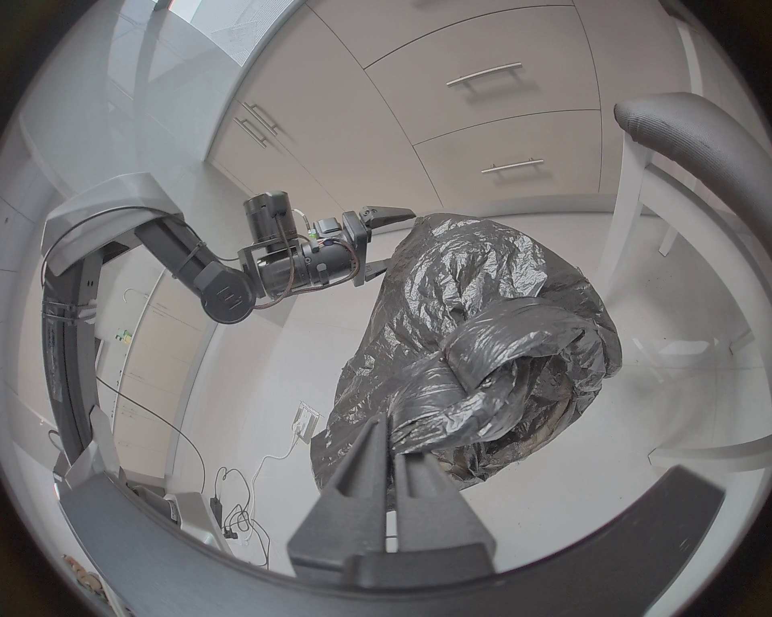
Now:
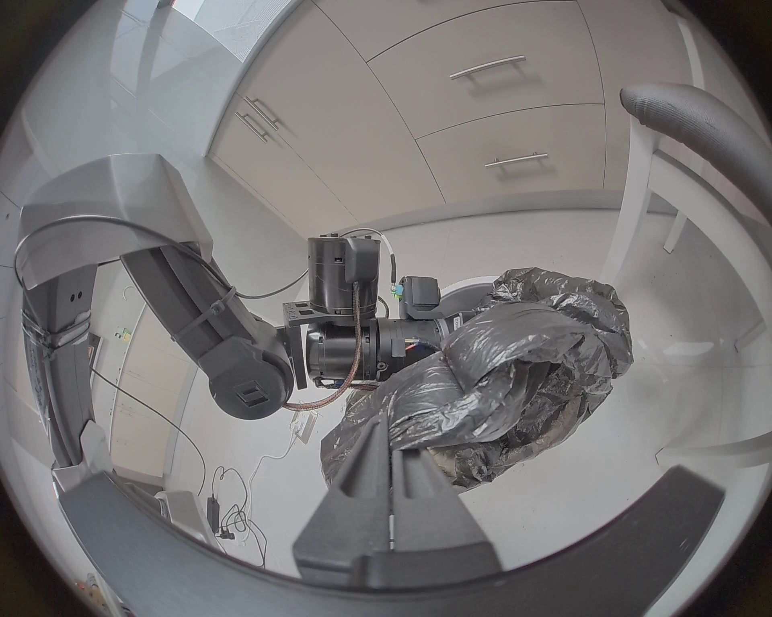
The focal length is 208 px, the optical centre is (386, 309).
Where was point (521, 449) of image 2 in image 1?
[510, 448]
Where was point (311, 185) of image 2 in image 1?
[309, 189]
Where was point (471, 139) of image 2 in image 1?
[468, 145]
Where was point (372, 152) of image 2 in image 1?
[371, 158]
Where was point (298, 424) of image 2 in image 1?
[300, 425]
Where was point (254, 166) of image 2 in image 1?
[253, 171]
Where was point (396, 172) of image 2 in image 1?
[394, 177]
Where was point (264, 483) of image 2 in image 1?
[267, 483]
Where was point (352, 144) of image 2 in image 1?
[350, 149]
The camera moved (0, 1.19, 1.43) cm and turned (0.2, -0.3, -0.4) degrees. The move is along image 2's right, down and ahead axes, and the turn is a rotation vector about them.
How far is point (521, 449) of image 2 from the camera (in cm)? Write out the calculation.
In image 1: (510, 448)
Lens distortion: too large to triangulate
Depth by eye ≈ 15.4 cm
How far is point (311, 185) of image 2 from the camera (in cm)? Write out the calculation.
In image 1: (309, 189)
Lens distortion: too large to triangulate
Depth by eye ≈ 69.0 cm
